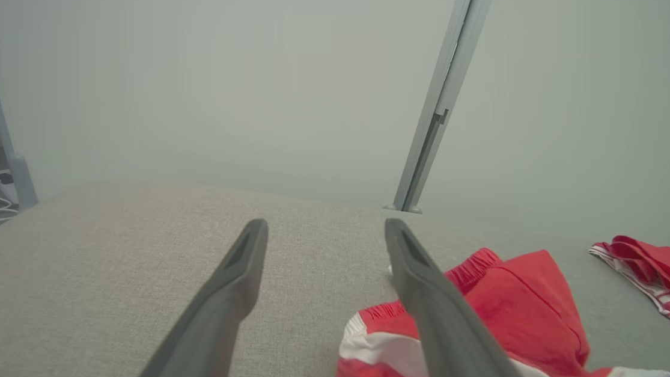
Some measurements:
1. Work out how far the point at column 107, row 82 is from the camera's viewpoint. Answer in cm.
Approx. 63.3 cm
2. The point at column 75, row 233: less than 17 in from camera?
Yep
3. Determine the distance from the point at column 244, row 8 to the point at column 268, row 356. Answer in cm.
Approx. 63.1 cm
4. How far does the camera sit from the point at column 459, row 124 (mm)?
Approx. 725 mm
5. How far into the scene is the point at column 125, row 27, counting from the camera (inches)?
Approx. 23.3 in
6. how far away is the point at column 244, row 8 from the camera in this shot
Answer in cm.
Approx. 59.5 cm
